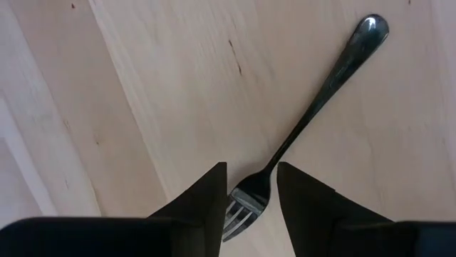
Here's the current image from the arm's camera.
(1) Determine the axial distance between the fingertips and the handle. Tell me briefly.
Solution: Something like 4.6 cm.
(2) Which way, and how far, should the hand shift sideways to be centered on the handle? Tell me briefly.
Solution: Close to 7.1 cm to the right.
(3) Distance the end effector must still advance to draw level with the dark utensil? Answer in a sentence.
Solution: The dark utensil is 2.7 cm ahead.
